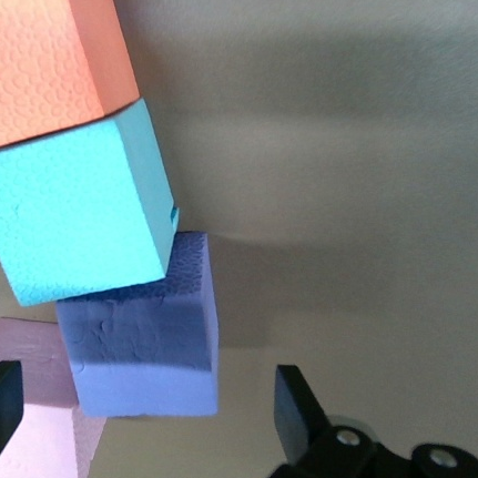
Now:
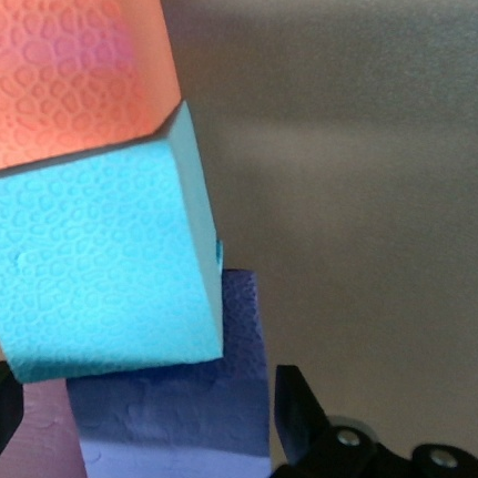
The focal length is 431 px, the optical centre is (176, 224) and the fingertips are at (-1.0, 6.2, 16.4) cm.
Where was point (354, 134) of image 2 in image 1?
[274, 123]
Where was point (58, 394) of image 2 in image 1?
[54, 339]
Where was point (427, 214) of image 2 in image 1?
[338, 184]
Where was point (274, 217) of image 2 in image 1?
[218, 188]
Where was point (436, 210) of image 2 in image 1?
[345, 180]
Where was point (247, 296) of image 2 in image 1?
[196, 247]
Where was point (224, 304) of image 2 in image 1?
[176, 251]
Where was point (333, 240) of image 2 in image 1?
[266, 206]
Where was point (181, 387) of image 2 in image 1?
[139, 305]
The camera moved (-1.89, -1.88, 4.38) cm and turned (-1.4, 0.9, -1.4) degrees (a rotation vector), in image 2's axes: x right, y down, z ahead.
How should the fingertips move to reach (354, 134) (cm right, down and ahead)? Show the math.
Same point in image 1: (274, 123)
Lens distortion: small
Without the rotation = (274, 123) rotated by (1.4, -0.9, 1.4) degrees = (270, 115)
Shift in x = 270 - 354 = -84 px
Pixels from centre = 270 - 176 = 94 px
Depth = (focal length * move right - pixels from centre * move ahead) / shift = (431 * (-1.89) - 94 * 4.38) / (-84) = (-814.59 - 411.72) / (-84) = -1226.31 / (-84) = 14.6 cm
Right of the camera = (x - centre x) * depth / focal length = (354 - 176) * 14.6 / 431 = 6.0 cm
Down from the camera = (y - centre y) * depth / focal length = (134 - 224) * 14.6 / 431 = -3.0 cm
From the fingertips = (right, down, depth) - fingertips = (6.0, -3.0, 14.6) - (-1.0, 6.2, 16.4) = (7.0, -9.2, -1.8) cm
Would closing now pinch that exact spot? no
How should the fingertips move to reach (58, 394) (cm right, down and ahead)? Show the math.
Same point in image 1: (54, 339)
Lens distortion: small
Without the rotation = (54, 339) rotated by (1.4, -0.9, 1.4) degrees = (45, 325)
Shift in y = 325 - 394 = -69 px
Pixels from centre = 325 - 224 = 101 px
Depth = (focal length * move down - pixels from centre * move ahead) / shift = (431 * (-1.88) - 101 * 4.38) / (-69) = (-810.28 - 442.38) / (-69) = -1252.66 / (-69) = 18.2 cm
Right of the camera = (x - centre x) * depth / focal length = (58 - 176) * 18.2 / 431 = -5.0 cm
Down from the camera = (y - centre y) * depth / focal length = (394 - 224) * 18.2 / 431 = 7.2 cm
From the fingertips = (right, down, depth) - fingertips = (-5.0, 7.2, 18.2) - (-1.0, 6.2, 16.4) = (-4.0, 1.0, 1.8) cm
Would closing now pinch that exact spot? no
